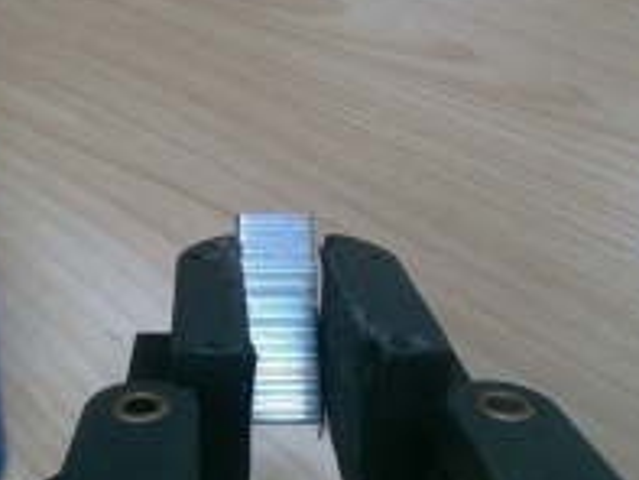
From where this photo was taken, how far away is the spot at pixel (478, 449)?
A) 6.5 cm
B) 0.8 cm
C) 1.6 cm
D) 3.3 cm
A) 6.5 cm
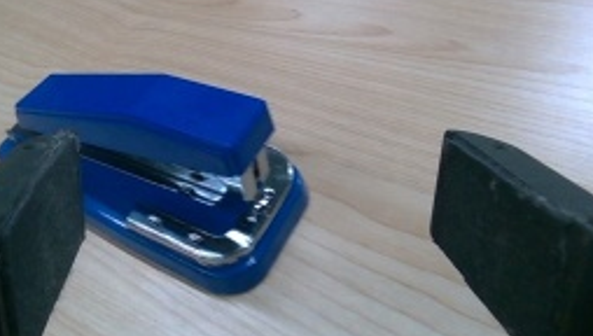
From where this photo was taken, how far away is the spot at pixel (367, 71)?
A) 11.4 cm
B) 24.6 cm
B) 24.6 cm
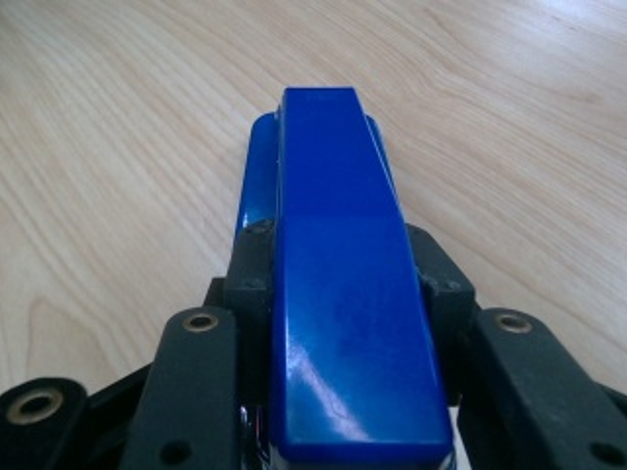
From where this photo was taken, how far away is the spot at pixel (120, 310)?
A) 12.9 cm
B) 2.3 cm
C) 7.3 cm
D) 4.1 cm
A) 12.9 cm
